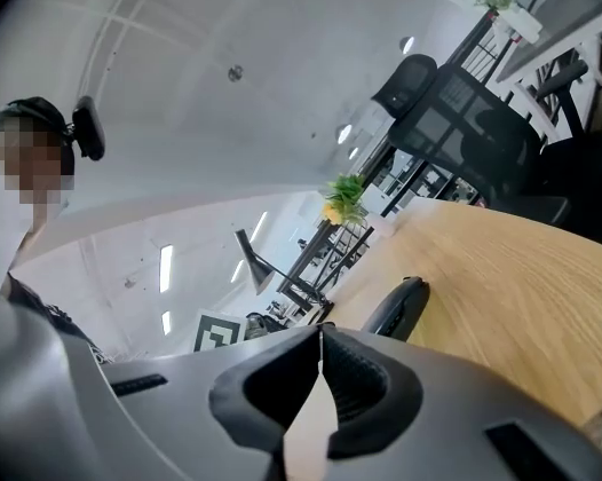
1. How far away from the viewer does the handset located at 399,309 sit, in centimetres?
About 21.2 centimetres
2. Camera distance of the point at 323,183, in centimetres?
About 542.6 centimetres
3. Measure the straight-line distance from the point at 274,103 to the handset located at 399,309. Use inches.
About 146.0 inches
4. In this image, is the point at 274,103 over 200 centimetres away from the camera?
Yes
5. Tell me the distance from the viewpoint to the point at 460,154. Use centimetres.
About 41.5 centimetres
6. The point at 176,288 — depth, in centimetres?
About 399.0 centimetres
